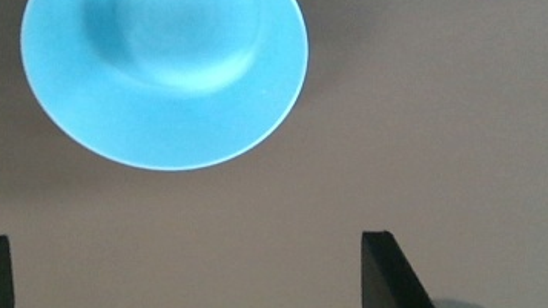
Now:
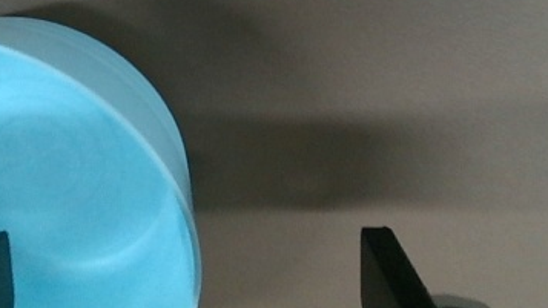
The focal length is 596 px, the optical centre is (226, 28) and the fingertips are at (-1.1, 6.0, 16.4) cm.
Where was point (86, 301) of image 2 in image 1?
[210, 105]
